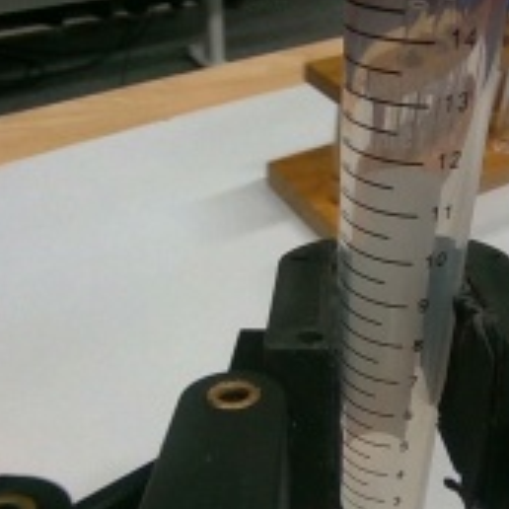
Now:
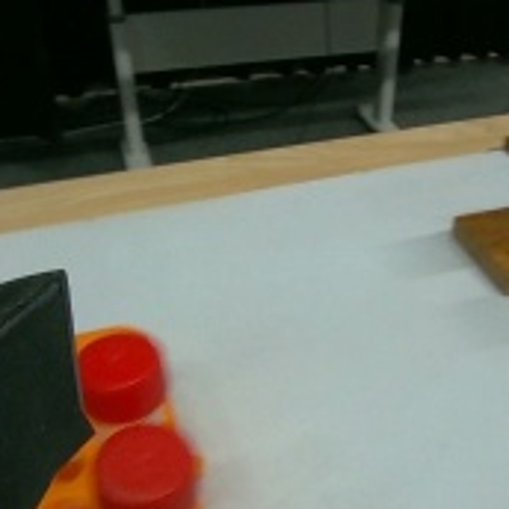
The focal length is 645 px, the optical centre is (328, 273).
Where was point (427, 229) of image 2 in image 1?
[239, 180]
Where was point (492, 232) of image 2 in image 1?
[309, 176]
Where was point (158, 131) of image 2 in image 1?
out of view
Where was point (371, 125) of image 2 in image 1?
[204, 66]
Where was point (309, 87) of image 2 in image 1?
[132, 29]
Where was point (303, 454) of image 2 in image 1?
[91, 489]
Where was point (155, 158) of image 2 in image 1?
out of view
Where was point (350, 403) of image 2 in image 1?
[151, 411]
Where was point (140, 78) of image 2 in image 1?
out of view
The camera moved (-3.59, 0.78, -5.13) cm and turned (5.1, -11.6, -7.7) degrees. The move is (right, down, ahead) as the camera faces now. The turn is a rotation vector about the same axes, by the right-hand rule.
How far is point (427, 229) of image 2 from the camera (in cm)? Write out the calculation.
In image 1: (239, 180)
Lens distortion: small
Corrected for the turn = (239, 180) rotated by (-5.1, 11.6, 7.7) degrees = (379, 236)
Shift in x = 379 - 427 = -48 px
Pixels from centre = 379 - 328 = 51 px
Depth = (focal length * move right - pixels from centre * move ahead) / shift = (645 * (-3.59) - 51 * (-5.13)) / (-48) = (-2315.55 - (-261.63)) / (-48) = -2053.92 / (-48) = 42.8 cm
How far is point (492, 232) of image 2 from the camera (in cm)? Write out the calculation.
In image 1: (309, 176)
Lens distortion: small
Corrected for the turn = (309, 176) rotated by (-5.1, 11.6, 7.7) degrees = (449, 240)
Shift in x = 449 - 492 = -43 px
Pixels from centre = 449 - 328 = 121 px
Depth = (focal length * move right - pixels from centre * move ahead) / shift = (645 * (-3.59) - 121 * (-5.13)) / (-43) = (-2315.55 - (-620.73)) / (-43) = -1694.82 / (-43) = 39.4 cm
